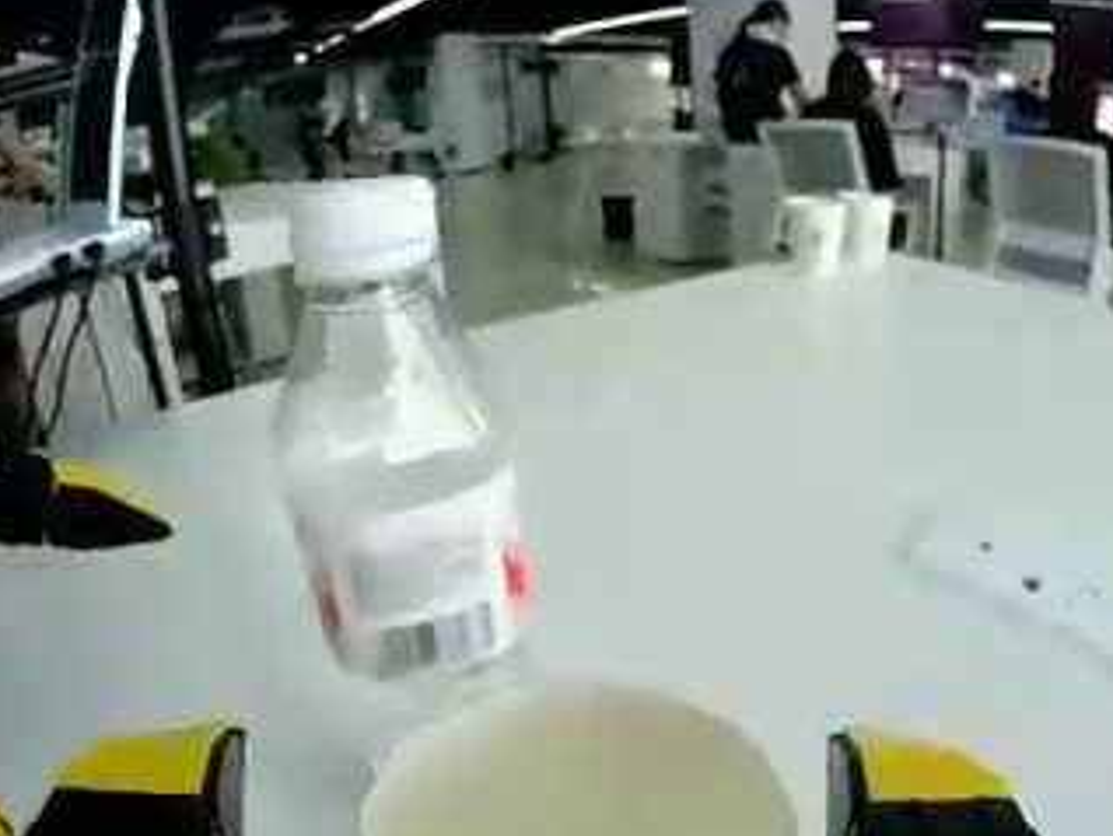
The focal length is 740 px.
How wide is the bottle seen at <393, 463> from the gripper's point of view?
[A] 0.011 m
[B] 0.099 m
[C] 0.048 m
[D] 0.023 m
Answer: C
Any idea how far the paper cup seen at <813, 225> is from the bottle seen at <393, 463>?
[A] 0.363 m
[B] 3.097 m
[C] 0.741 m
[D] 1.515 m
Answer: C
